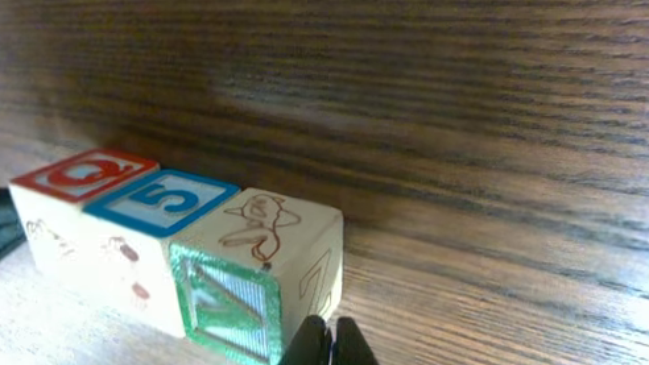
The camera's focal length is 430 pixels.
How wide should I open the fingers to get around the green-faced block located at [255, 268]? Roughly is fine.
4 cm.

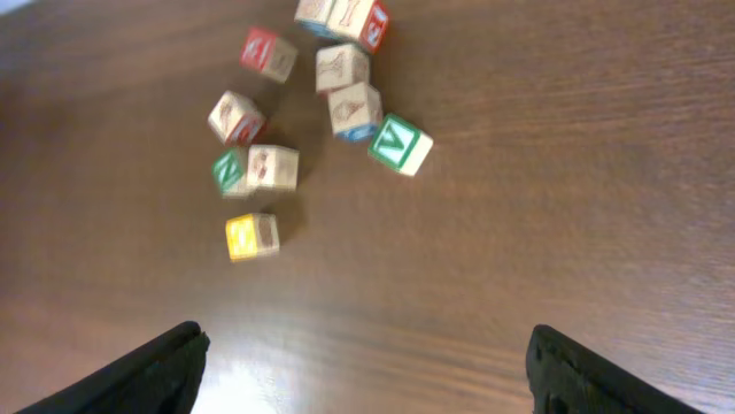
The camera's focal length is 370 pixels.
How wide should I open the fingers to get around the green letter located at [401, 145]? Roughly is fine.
4 cm.

